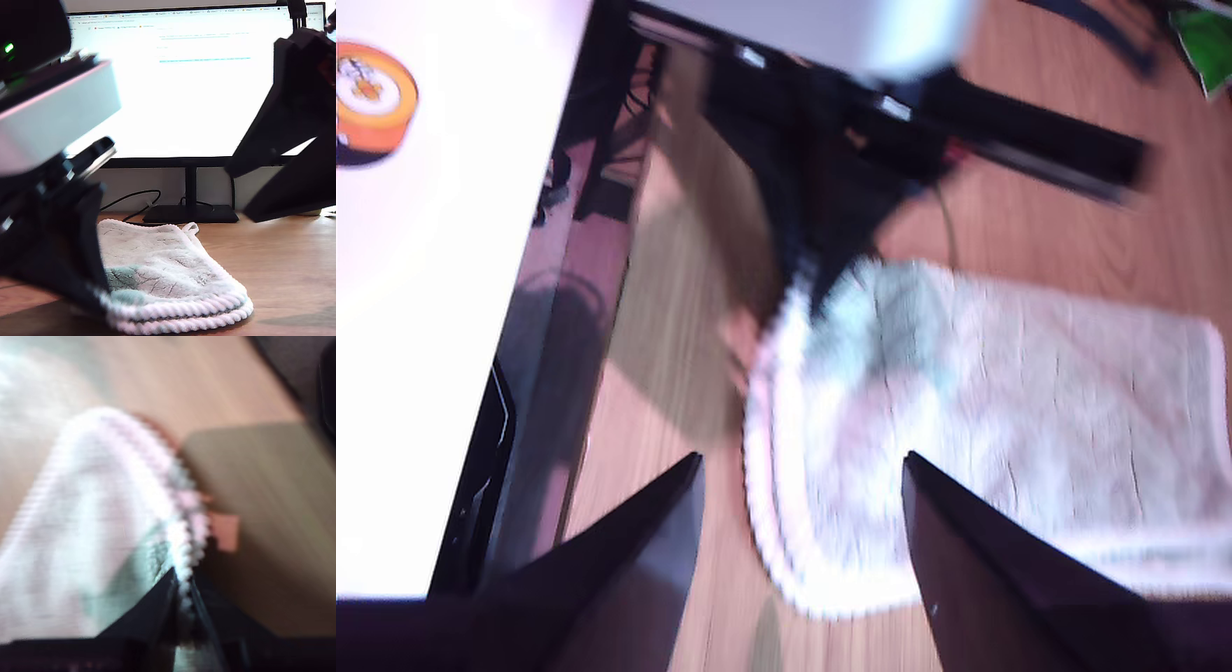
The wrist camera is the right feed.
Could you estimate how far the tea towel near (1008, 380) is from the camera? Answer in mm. 288 mm
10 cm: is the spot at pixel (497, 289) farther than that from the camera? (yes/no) Yes
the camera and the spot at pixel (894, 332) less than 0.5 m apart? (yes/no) Yes
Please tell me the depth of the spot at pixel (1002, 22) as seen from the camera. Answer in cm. 41.1 cm
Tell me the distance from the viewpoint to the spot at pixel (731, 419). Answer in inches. 9.0 in
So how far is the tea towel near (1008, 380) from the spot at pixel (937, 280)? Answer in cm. 5.6 cm
